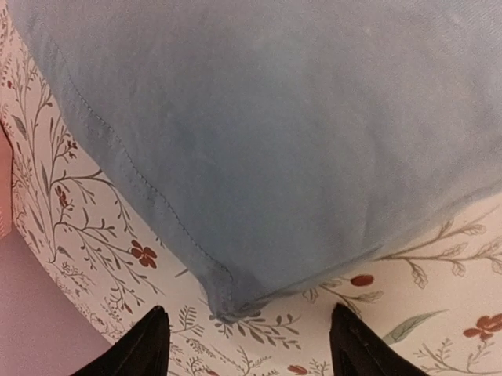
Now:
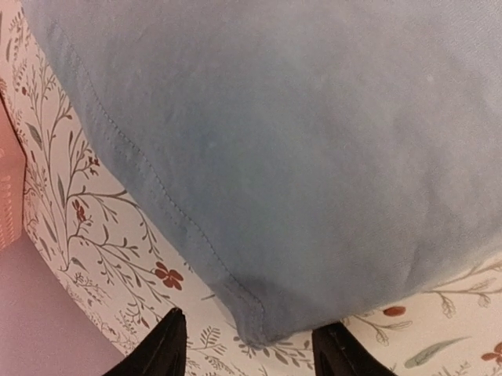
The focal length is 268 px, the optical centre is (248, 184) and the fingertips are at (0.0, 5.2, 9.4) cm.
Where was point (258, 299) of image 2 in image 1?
[226, 268]
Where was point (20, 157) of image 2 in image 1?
[7, 149]
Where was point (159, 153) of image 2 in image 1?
[126, 127]
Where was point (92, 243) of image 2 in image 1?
[74, 228]
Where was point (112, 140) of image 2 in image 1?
[85, 119]
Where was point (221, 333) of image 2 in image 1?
[197, 312]
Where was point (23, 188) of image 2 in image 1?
[11, 181]
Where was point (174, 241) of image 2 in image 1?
[145, 216]
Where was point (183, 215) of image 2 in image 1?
[149, 187]
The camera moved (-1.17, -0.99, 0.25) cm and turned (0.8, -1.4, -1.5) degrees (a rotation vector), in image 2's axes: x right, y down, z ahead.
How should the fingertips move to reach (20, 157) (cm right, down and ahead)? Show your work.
Same point in image 1: (7, 149)
Lens distortion: too large to triangulate
Estimated depth ≈ 15.7 cm
Right of the camera ≈ -18.0 cm
Down from the camera ≈ -2.2 cm
Offset = (right, down, depth) - fingertips = (-18.0, -2.2, 15.7) - (0.0, 5.2, 9.4) = (-18.0, -7.4, 6.3) cm
Would closing now pinch that exact spot? no
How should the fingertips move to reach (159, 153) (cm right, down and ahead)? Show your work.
Same point in image 1: (126, 127)
Lens distortion: too large to triangulate
Estimated depth ≈ 9.3 cm
Right of the camera = (x - centre x) × depth / focal length = (159 - 248) × 9.3 / 268 = -3.1 cm
Down from the camera = (y - centre y) × depth / focal length = (153 - 184) × 9.3 / 268 = -1.1 cm
Offset = (right, down, depth) - fingertips = (-3.1, -1.1, 9.3) - (0.0, 5.2, 9.4) = (-3.1, -6.3, -0.1) cm
Would closing now pinch that exact spot? no
